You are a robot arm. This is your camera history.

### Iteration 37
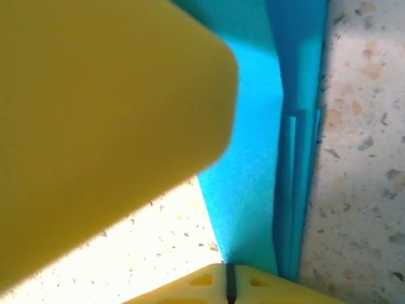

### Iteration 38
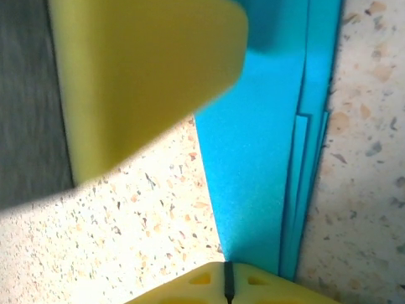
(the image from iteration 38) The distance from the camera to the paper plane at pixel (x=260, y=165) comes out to 79 millimeters.
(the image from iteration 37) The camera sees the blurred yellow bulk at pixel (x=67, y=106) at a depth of 27 millimeters.
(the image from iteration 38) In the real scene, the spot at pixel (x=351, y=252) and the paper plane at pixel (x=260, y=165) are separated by 28 millimeters, point to point.
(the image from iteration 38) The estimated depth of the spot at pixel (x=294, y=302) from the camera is 67 millimeters.
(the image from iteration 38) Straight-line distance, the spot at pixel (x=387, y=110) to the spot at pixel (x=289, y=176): 25 millimeters.
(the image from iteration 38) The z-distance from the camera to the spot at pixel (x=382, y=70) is 60 millimeters.
